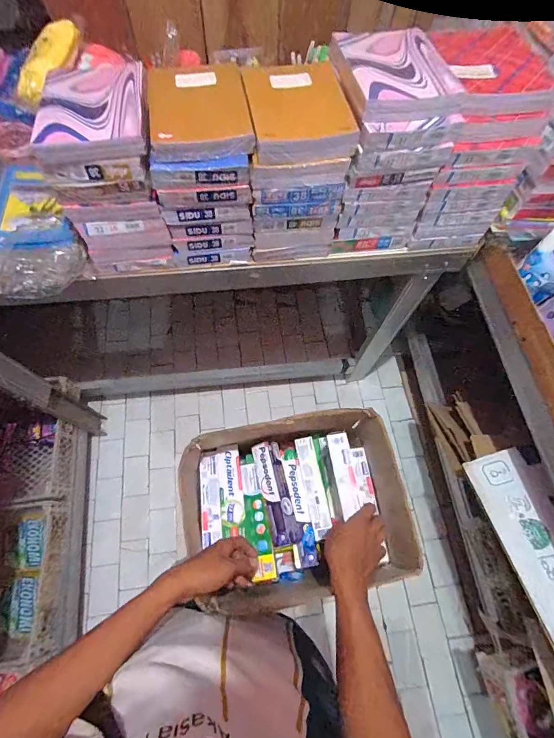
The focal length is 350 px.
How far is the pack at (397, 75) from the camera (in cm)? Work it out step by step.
Endpoints: (339, 80), (459, 81)
True size: about 20.0 cm
Size in the image = sqrt((459 - 339)^2 + (81 - 80)^2) = 120 px
Distance from the camera = focal length * true size / size in the image = 350 * 20.0 / 120 = 58.3 cm
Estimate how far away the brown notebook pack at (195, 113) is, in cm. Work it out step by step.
Endpoints: (148, 112), (250, 112)
True size: about 17.1 cm
Size in the image = 250 - 148 = 102 px
Distance from the camera = focal length * true size / size in the image = 350 * 17.1 / 102 = 58.7 cm
